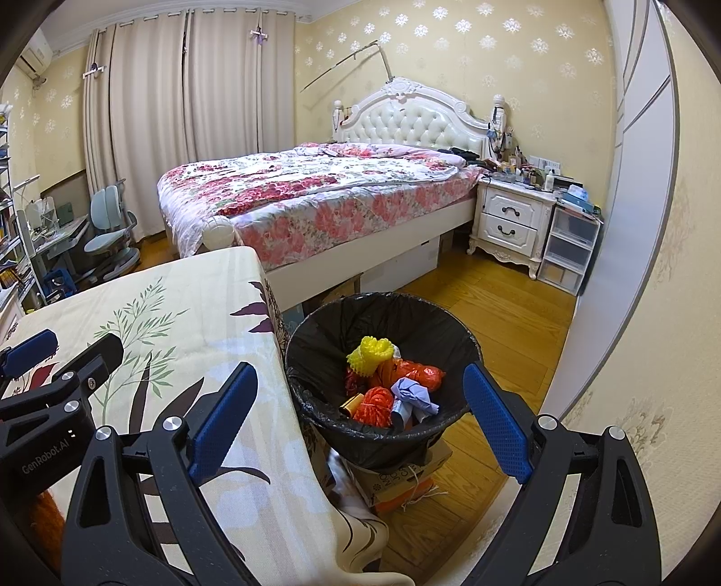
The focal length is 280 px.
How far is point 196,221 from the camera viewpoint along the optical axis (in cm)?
69.8

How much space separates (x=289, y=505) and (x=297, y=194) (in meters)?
0.889

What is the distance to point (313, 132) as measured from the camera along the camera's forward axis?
10.187 ft

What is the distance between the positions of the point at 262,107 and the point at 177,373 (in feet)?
11.050

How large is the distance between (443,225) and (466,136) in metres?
0.968

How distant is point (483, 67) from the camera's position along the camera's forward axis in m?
1.509

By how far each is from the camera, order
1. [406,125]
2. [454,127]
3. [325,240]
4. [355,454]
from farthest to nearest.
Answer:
[406,125] → [454,127] → [325,240] → [355,454]

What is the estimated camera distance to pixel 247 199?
0.769 meters

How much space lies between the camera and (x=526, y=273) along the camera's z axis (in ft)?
5.489

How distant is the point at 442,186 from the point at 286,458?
4.785 feet

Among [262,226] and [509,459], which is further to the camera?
[262,226]

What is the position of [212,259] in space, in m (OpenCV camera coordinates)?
(-0.273, -0.057, 0.457)

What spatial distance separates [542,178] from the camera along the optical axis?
5.161 ft

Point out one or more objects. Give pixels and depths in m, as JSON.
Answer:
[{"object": "table", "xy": [171, 315], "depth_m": 0.316}, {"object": "cardboard box", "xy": [406, 477], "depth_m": 0.443}, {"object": "crumpled lilac paper", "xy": [414, 396], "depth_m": 0.358}, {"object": "trash bin", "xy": [316, 342], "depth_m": 0.420}, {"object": "wooden floor", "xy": [495, 315], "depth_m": 1.317}]

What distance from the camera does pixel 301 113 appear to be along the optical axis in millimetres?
2982

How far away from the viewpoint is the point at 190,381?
233mm

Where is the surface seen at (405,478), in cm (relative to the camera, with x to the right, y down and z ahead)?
(8.4, 36.1, 44.2)

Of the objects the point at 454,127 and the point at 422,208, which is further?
the point at 454,127
